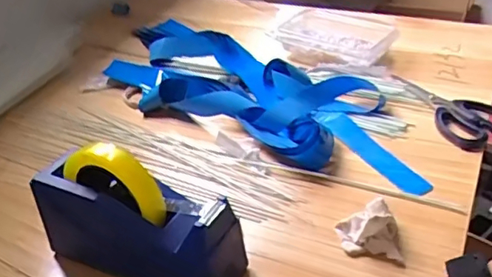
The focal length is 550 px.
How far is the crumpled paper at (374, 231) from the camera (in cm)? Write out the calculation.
Edges: (334, 229), (398, 230)
True size ≈ 6.6 cm
Apparent size = √((398 − 334)² + (230 − 229)²) = 64 px
Depth = focal length × true size ÷ apparent size = 550 × 6.6 ÷ 64 = 56.7 cm
